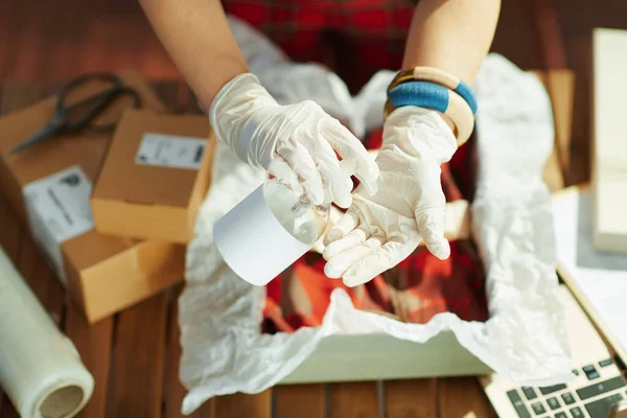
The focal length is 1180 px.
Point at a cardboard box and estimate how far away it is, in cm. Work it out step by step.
Position in the image: (154, 177)
Endpoints: (124, 235), (185, 115)
Span in the image = √((185 - 124)² + (235 - 115)²) = 135 px
Actual span ≈ 15.7 cm
Depth = focal length · actual span / span in the image = 1180 · 15.7 / 135 = 137.2 cm
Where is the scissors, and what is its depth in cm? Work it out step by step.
Position in the image: (82, 109)
Endpoints: (10, 151), (123, 85)
Span in the image = √((123 - 10)² + (151 - 85)²) = 131 px
Actual span ≈ 16.5 cm
Depth = focal length · actual span / span in the image = 1180 · 16.5 / 131 = 148.6 cm
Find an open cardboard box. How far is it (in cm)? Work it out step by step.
Position in the image: (445, 343)
Endpoints: (351, 380), (571, 73)
Span in the image = √((571 - 351)² + (380 - 73)²) = 378 px
Actual span ≈ 41.8 cm
Depth = focal length · actual span / span in the image = 1180 · 41.8 / 378 = 130.5 cm
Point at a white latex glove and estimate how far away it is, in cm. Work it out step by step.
Position in the image: (396, 201)
Endpoints: (352, 284), (438, 115)
Span in the image = √((438 - 352)² + (284 - 115)²) = 190 px
Actual span ≈ 19.6 cm
Depth = focal length · actual span / span in the image = 1180 · 19.6 / 190 = 121.7 cm
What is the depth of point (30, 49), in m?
1.737
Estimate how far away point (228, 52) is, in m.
1.298
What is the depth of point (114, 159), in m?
1.385
